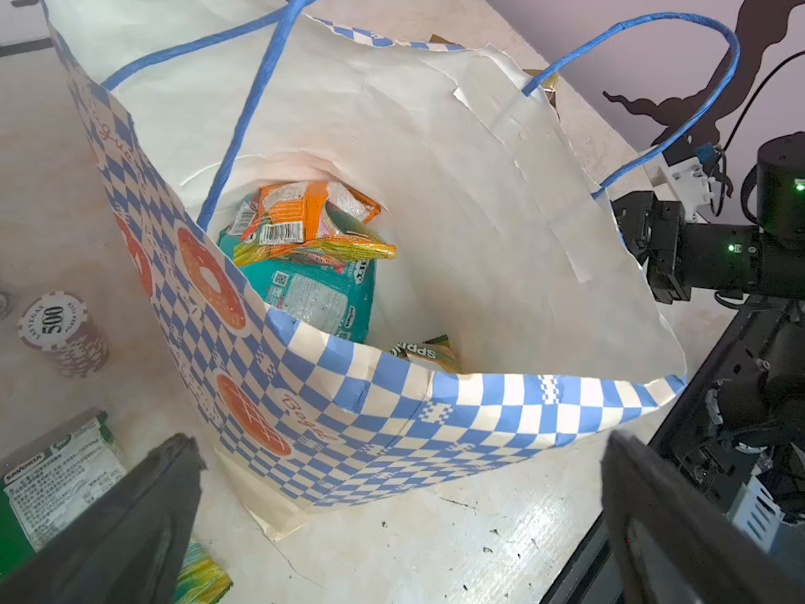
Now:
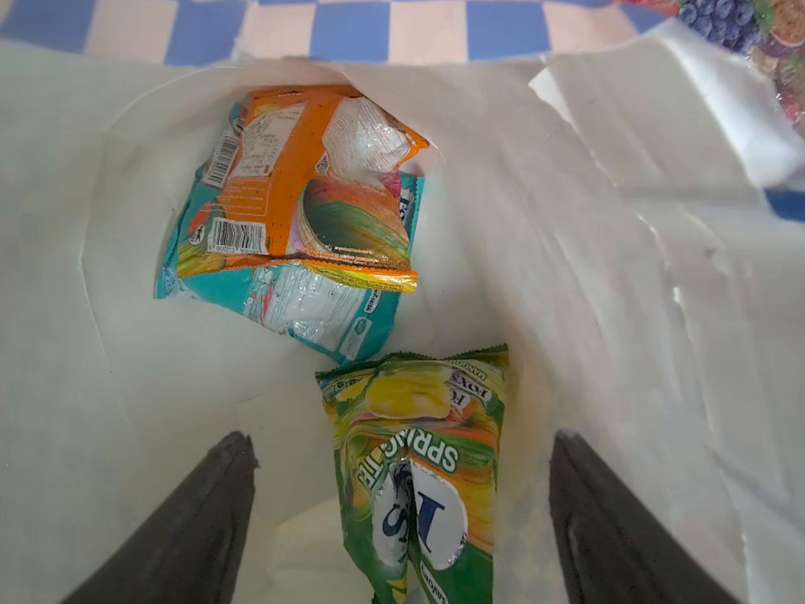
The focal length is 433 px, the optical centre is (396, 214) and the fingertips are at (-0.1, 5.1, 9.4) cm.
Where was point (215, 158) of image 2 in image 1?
[239, 219]
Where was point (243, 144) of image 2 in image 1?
[265, 203]
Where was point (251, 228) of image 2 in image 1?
[292, 225]
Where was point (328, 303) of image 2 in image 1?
[328, 296]
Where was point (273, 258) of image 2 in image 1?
[305, 242]
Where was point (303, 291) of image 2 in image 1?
[312, 286]
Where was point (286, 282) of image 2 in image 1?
[299, 278]
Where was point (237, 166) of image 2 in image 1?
[275, 201]
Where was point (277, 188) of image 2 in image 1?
[309, 202]
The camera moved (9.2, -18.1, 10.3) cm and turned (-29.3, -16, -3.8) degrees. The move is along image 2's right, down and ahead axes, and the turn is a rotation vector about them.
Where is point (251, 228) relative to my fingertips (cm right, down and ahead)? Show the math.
Match in image 1: (292, 225)
Lens distortion: small
Corrected for the turn = (292, 225) rotated by (29.3, 16, 3.8) degrees = (420, -17)
Disparity in y = -17 - 228 = -245 px
Pixels from centre = -17 - 214 = -231 px
Depth = (focal length × move down - pixels from centre × move ahead) / disparity = (433 × (-18.1) - (-231) × 10.3) / (-245) = (-7837.3 - (-2379.3)) / (-245) = -5458 / (-245) = 22.3 cm
Right of the camera = (x - centre x) × depth / focal length = (251 - 396) × 22.3 / 433 = -7.5 cm
Down from the camera = (y - centre y) × depth / focal length = (228 - 214) × 22.3 / 433 = 0.7 cm
Offset = (right, down, depth) - fingertips = (-7.5, 0.7, 22.3) - (-0.1, 5.1, 9.4) = (-7.4, -4.4, 12.9) cm
Would closing now pinch that exact spot? no
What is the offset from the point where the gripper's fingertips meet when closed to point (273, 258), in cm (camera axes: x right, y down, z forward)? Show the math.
Match in image 1: (305, 242)
Lens distortion: small
Corrected for the turn = (305, 242) rotated by (29.3, 16, 3.8) degrees = (433, 4)
Disparity in y = 4 - 258 = -254 px
Pixels from centre = 4 - 214 = -210 px
Depth = (focal length × move down - pixels from centre × move ahead) / disparity = (433 × (-18.1) - (-210) × 10.3) / (-254) = (-7837.3 - (-2163)) / (-254) = -5674.3 / (-254) = 22.3 cm
Right of the camera = (x - centre x) × depth / focal length = (273 - 396) × 22.3 / 433 = -6.3 cm
Down from the camera = (y - centre y) × depth / focal length = (258 - 214) × 22.3 / 433 = 2.3 cm
Offset = (right, down, depth) - fingertips = (-6.3, 2.3, 22.3) - (-0.1, 5.1, 9.4) = (-6.2, -2.8, 12.9) cm
Would closing now pinch that exact spot? no
